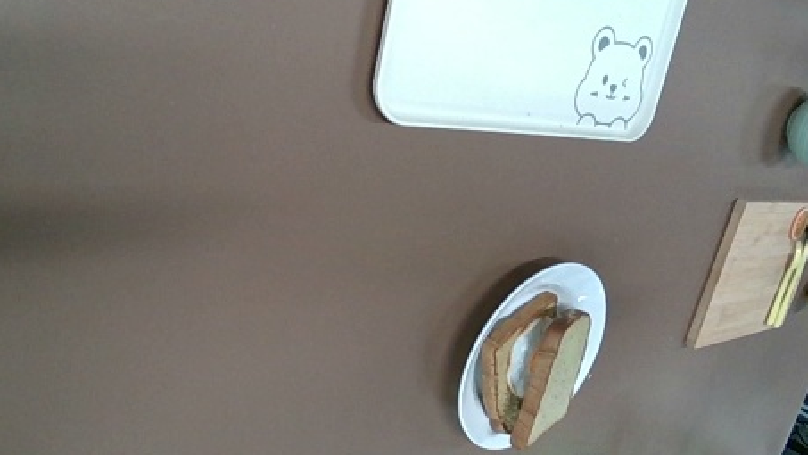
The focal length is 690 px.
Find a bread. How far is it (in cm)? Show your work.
Position in the image: (555, 363)
Edge pixels: (530, 442), (571, 311)
Size in the image = √((571 − 530)² + (442 − 311)²) = 137 px
Real size ≈ 14.4 cm
Distance = focal length × real size / size in the image = 690 × 14.4 / 137 = 72.5 cm
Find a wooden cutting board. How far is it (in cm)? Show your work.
Position in the image: (753, 256)
Edge pixels: (713, 343), (783, 202)
Size in the image = √((783 − 713)² + (343 − 202)²) = 157 px
Real size ≈ 24.5 cm
Distance = focal length × real size / size in the image = 690 × 24.5 / 157 = 107.7 cm
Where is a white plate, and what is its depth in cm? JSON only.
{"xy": [578, 289], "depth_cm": 76.1}
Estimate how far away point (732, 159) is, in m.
0.944
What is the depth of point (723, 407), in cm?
126.8
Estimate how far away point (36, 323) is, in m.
0.429
